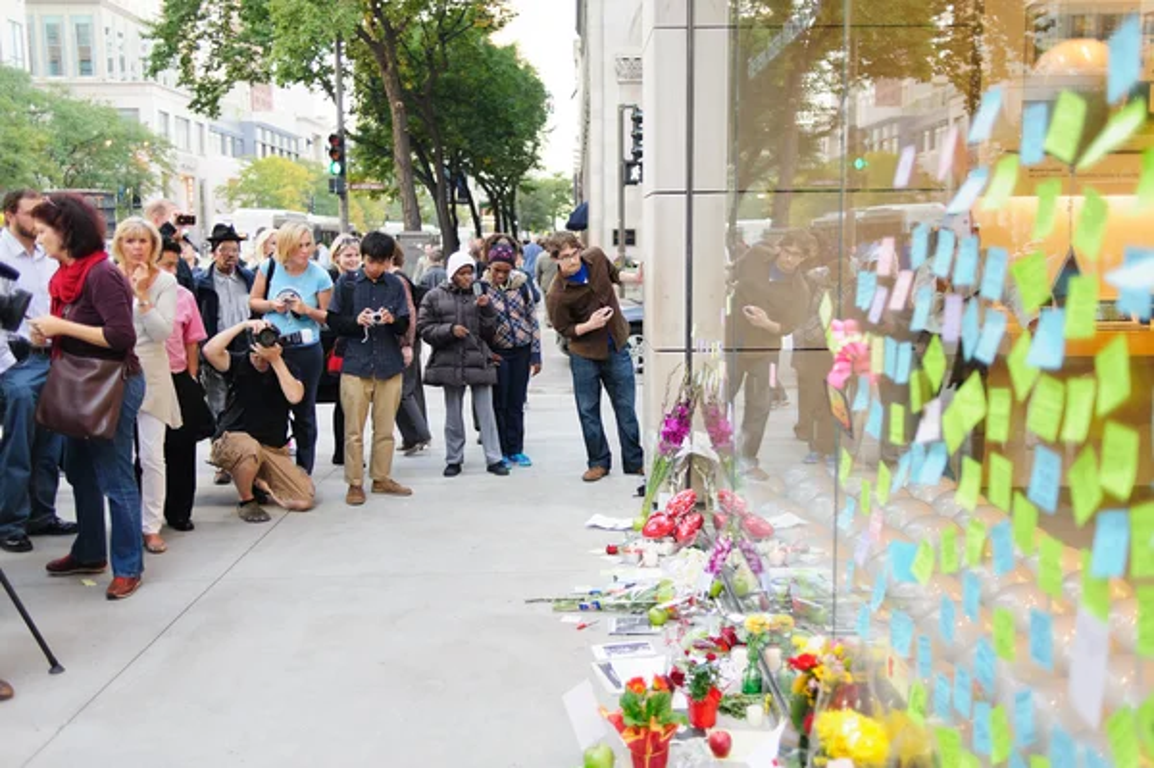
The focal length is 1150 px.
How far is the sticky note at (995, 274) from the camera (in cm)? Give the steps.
Endpoints: (999, 247), (989, 300)
True span ≈ 12.0 cm
Apparent span = √((999 − 989)² + (300 − 247)²) = 54 px
Distance = focal length × true span ÷ apparent span = 1150 × 12.0 ÷ 54 = 255.6 cm
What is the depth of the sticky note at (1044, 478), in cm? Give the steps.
Endpoints: (1050, 448), (1039, 508)
True span ≈ 12.1 cm
Apparent span = √((1050 − 1039)² + (508 − 448)²) = 61 px
Distance = focal length × true span ÷ apparent span = 1150 × 12.1 ÷ 61 = 228.1 cm
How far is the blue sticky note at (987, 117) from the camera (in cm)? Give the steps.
Endpoints: (998, 85), (975, 143)
True span ≈ 14.8 cm
Apparent span = √((998 − 975)² + (143 − 85)²) = 62 px
Distance = focal length × true span ÷ apparent span = 1150 × 14.8 ÷ 62 = 274.5 cm
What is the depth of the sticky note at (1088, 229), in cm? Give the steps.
Endpoints: (1098, 192), (1083, 258)
True span ≈ 12.3 cm
Apparent span = √((1098 − 1083)² + (258 − 192)²) = 68 px
Distance = focal length × true span ÷ apparent span = 1150 × 12.3 ÷ 68 = 208.0 cm
